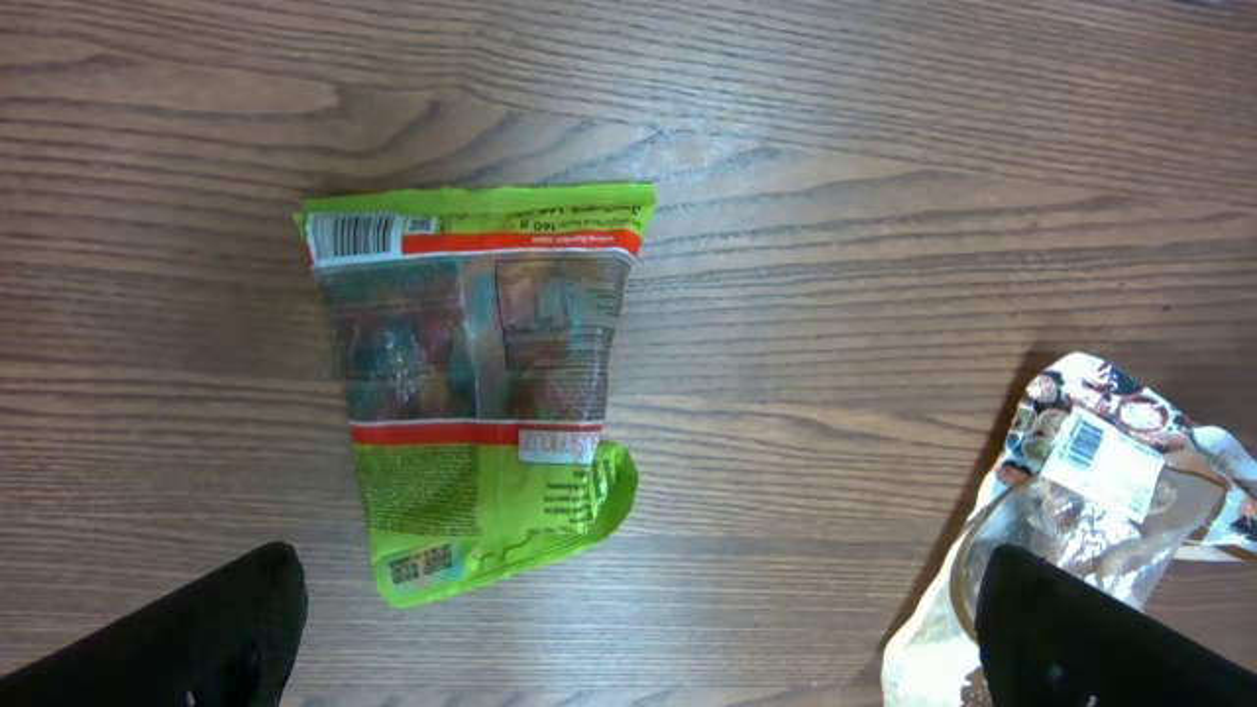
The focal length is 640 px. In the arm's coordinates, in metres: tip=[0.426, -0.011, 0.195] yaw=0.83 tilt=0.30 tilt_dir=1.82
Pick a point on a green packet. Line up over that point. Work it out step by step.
Green packet: pixel (468, 275)
Spot straight below the gripper: (561, 363)
Gap right in the image ≈ -0.034 m
Gap up in the image ≈ 0.031 m
Image right, in the arm's axes = (cos(yaw), sin(yaw)) = (cos(0.83), sin(0.83)) = (0.675, 0.738)
Image up, in the arm's axes = (-sin(yaw), cos(yaw)) = (-0.738, 0.675)
Move = gap right × image right + gap up × image up = -0.034 × (0.675, 0.738) + 0.031 × (-0.738, 0.675) = (-0.046, -0.004) m
New position = tip + move = (0.426, -0.011) + (-0.046, -0.004) = (0.380, -0.015) m
Length of the move = √((-0.046)² + (-0.004)²) = 0.046 m
Lined up already (within 0.02 m)? 0.046 ≥ 0.02, so no
